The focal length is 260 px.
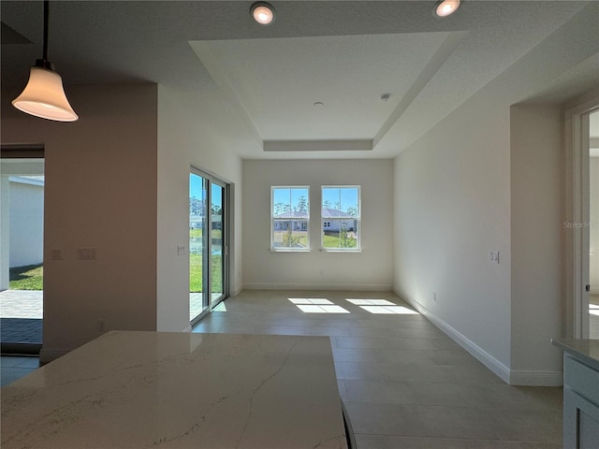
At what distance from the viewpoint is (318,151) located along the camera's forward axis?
5.08m

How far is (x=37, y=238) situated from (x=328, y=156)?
4.56 m

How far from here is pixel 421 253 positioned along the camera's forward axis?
4195 mm

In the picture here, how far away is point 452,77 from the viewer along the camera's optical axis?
2451 millimetres

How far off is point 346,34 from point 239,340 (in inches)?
83.0

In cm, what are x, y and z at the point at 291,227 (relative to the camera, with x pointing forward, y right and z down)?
(585, -18, 7)

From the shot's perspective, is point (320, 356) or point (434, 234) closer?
point (320, 356)

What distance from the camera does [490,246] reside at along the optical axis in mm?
2598

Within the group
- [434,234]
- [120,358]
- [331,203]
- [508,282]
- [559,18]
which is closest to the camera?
[120,358]

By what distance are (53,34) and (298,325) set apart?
3.74 meters

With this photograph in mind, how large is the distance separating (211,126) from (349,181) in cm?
308

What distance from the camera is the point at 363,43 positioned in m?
2.30

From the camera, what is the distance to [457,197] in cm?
316

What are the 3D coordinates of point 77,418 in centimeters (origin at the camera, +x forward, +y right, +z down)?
(70, -59, 52)

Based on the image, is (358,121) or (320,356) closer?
(320,356)

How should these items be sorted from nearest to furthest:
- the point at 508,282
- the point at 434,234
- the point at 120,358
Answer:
the point at 120,358
the point at 508,282
the point at 434,234

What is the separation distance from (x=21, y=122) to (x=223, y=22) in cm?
249

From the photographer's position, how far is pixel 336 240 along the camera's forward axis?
5.81 metres

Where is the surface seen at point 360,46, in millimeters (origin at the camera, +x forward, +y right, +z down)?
(2334, 542, -1576)

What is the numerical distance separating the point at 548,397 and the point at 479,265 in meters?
1.17

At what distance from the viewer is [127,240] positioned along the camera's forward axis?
2627mm

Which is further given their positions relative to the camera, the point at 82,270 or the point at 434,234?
the point at 434,234

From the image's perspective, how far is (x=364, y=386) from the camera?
7.61 feet
